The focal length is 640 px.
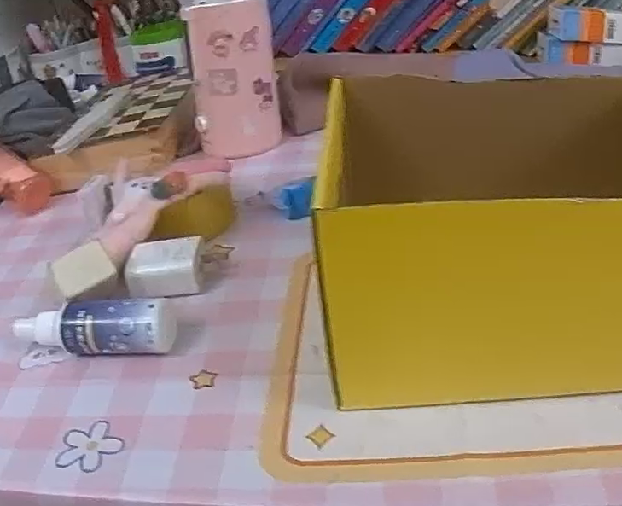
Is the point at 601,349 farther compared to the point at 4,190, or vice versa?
the point at 4,190

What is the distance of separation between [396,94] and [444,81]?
35 millimetres

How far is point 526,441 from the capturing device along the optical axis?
0.283m

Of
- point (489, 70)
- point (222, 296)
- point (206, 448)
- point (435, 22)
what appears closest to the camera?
point (206, 448)

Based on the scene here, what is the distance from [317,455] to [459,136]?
0.261 metres

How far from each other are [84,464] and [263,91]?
40.8 centimetres

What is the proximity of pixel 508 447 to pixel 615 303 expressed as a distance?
86mm

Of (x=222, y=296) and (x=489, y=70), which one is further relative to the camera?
(x=489, y=70)

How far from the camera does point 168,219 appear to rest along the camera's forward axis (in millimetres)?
463

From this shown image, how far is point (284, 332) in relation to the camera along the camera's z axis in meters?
0.377

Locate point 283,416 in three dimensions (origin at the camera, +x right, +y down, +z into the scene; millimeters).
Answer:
(-15, 83, 318)

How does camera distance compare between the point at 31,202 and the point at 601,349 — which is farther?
the point at 31,202

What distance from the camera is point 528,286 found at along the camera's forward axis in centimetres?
26.9

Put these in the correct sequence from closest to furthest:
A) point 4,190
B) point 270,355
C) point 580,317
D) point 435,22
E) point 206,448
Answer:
1. point 580,317
2. point 206,448
3. point 270,355
4. point 4,190
5. point 435,22

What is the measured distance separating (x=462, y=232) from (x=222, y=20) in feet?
1.290

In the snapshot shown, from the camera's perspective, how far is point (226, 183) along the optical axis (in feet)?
1.565

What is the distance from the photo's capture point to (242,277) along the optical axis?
0.436 metres

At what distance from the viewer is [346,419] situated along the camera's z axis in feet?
1.019

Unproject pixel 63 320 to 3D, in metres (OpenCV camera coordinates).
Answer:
(-0.151, 0.036, 0.367)

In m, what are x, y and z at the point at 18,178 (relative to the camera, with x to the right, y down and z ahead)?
(-0.280, -0.080, 0.565)

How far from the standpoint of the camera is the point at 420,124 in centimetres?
44.8

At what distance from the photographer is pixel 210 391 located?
340mm

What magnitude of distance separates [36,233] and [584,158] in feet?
1.524
